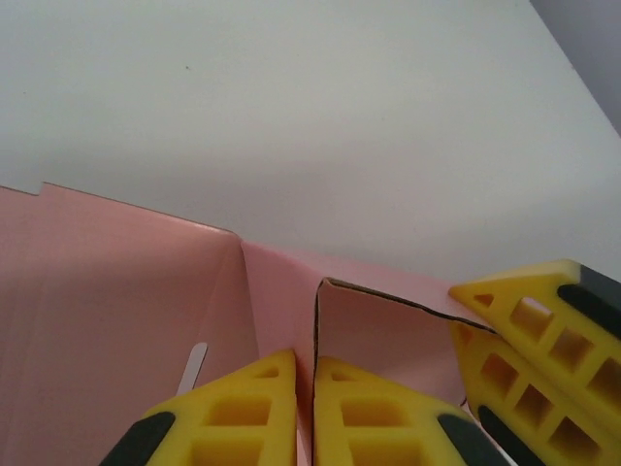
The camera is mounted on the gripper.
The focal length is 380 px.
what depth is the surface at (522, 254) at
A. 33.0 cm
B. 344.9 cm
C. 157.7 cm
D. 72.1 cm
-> A
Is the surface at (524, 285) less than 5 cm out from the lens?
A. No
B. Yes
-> A
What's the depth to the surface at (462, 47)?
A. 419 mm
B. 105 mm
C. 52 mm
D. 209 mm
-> A
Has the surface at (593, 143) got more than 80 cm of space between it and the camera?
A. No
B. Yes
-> A
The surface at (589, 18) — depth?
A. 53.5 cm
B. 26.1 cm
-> A
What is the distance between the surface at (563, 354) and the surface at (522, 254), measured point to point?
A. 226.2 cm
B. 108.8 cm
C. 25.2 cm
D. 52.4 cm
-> C
